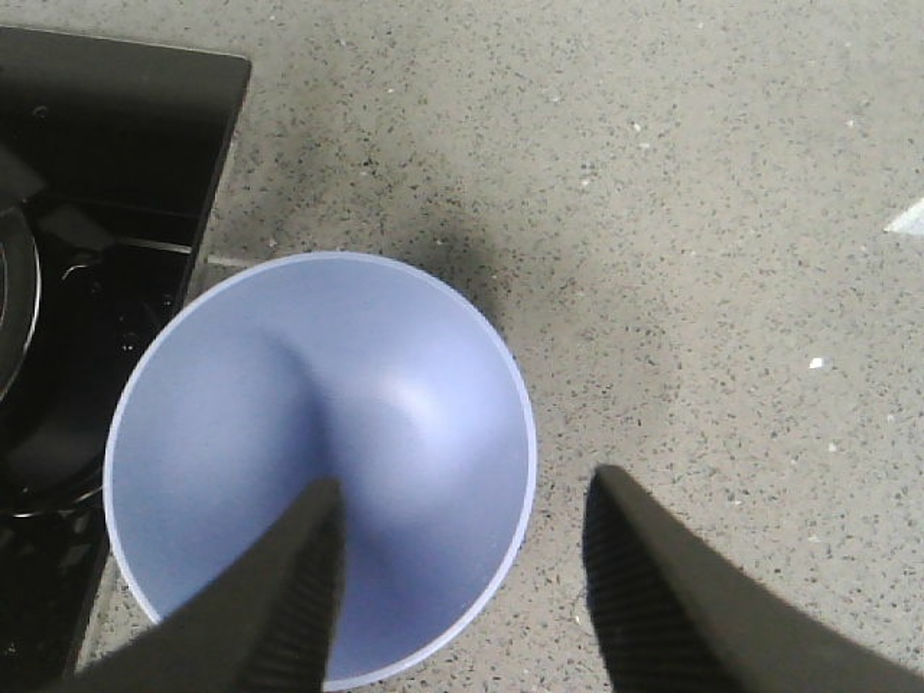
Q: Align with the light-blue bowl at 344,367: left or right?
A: I'd say left.
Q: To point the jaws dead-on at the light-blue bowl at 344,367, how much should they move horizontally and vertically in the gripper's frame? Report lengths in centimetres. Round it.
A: You'd move 5 centimetres left and 5 centimetres down.
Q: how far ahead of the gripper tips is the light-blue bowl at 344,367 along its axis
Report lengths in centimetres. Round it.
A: 19 centimetres or so.
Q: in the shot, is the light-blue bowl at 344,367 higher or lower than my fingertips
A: The light-blue bowl at 344,367 is higher in the shot.
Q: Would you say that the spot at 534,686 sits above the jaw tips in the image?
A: No.
